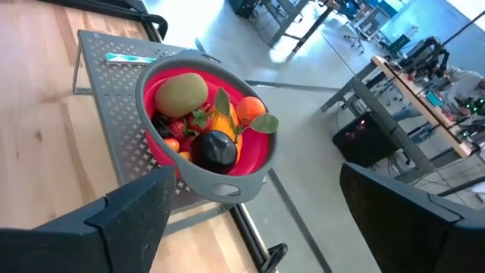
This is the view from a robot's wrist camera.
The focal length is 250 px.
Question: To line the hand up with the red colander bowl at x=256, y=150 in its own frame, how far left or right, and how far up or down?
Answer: 1.0cm to the right / 8.9cm down

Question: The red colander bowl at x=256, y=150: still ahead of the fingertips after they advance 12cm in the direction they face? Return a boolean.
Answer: true

